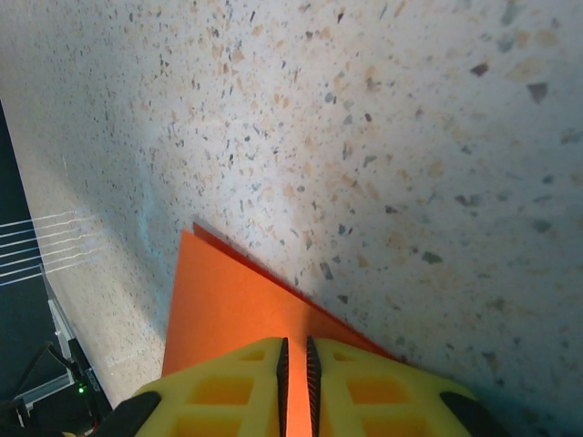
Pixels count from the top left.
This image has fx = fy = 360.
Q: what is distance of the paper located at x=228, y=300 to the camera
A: The camera is 128 millimetres from the paper located at x=228, y=300.
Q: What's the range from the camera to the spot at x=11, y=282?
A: It's 636 millimetres away.
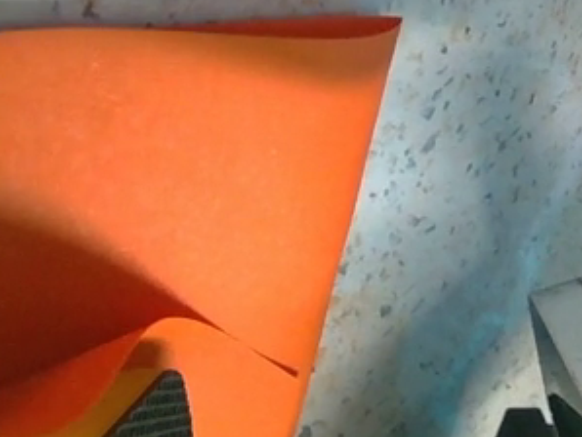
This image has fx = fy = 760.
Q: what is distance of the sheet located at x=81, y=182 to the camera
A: The camera is 80 millimetres from the sheet located at x=81, y=182.
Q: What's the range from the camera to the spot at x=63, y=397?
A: It's 86 millimetres away.
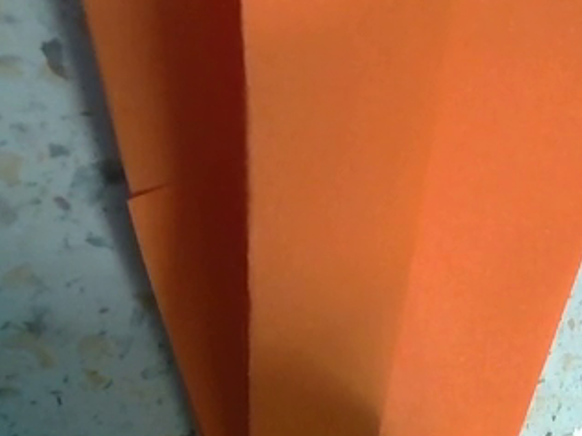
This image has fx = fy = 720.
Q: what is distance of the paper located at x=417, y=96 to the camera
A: The camera is 87 millimetres from the paper located at x=417, y=96.
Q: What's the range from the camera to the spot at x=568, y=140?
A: It's 105 millimetres away.
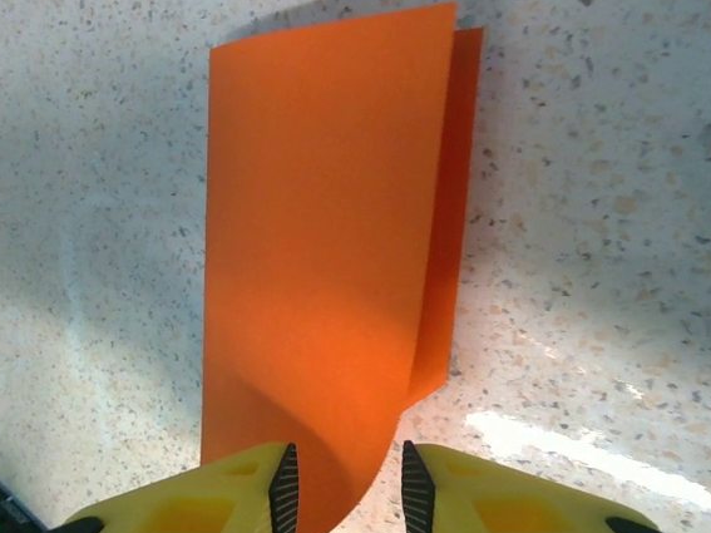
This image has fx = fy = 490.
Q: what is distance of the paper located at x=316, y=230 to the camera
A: The camera is 153 millimetres from the paper located at x=316, y=230.
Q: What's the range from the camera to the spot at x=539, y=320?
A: It's 126 millimetres away.
